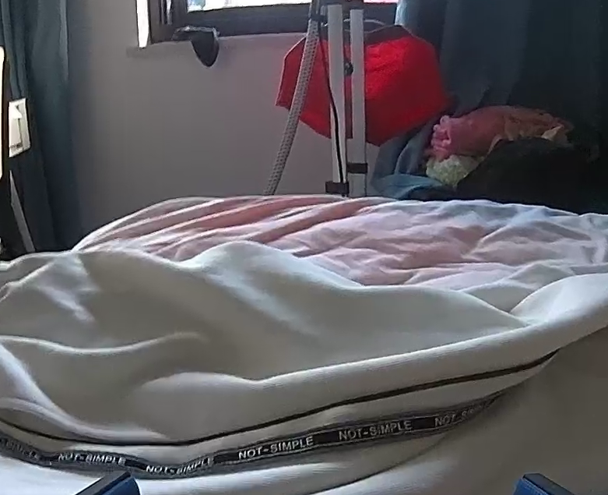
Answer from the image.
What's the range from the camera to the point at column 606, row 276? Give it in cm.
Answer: 40.4 cm.
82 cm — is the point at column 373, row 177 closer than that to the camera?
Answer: No.
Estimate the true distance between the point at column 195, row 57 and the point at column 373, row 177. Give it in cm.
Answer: 69.7 cm.
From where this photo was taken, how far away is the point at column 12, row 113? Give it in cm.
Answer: 159.5 cm.
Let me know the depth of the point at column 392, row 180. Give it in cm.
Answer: 151.0 cm.
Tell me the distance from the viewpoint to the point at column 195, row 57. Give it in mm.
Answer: 1745 mm.
